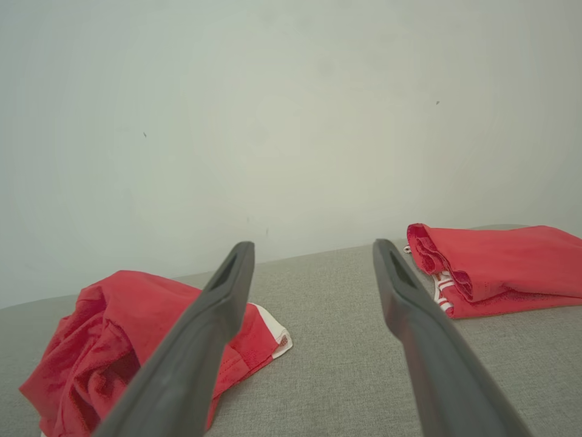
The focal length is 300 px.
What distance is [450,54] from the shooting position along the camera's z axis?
0.522m

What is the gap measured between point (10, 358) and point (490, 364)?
0.542m

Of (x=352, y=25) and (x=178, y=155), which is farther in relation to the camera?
(x=178, y=155)

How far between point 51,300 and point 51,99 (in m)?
0.387

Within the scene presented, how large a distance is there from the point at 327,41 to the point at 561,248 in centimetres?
48.6

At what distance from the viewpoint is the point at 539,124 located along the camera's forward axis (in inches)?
20.79

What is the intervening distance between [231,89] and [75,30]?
301mm

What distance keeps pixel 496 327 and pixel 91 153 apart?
2.462 feet

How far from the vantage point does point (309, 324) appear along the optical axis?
30.7cm

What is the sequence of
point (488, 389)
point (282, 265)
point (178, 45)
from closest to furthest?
point (488, 389)
point (282, 265)
point (178, 45)

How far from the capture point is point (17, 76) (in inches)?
24.72

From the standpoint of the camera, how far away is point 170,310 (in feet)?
0.826

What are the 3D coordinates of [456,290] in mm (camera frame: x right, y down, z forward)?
(167, 73, 281)

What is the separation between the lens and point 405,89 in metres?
0.547

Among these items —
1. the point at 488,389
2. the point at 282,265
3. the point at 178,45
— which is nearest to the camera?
the point at 488,389

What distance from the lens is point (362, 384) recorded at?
8.94 inches

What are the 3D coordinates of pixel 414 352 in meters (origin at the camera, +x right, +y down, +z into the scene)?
(0.032, 0.034, 0.071)

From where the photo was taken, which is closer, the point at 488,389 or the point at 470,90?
the point at 488,389

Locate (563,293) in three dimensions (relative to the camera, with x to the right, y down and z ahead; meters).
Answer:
(0.258, 0.070, 0.246)

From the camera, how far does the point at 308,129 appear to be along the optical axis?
58.7cm

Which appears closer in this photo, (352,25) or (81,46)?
(352,25)

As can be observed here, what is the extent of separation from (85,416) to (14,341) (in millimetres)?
332

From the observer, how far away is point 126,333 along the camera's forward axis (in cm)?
22.0
